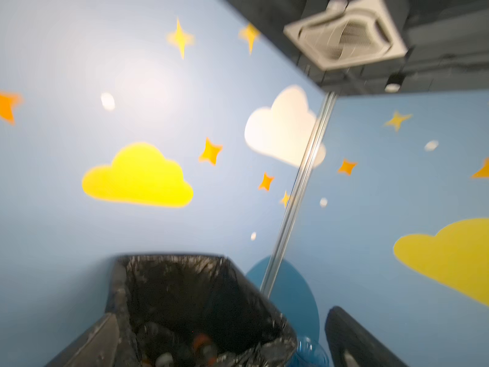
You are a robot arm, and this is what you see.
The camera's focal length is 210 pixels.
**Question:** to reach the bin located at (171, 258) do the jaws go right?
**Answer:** No.

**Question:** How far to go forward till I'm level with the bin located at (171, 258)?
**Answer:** 326 mm.

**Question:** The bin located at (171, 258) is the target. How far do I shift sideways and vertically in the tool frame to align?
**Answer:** Left: 114 mm, then down: 262 mm.

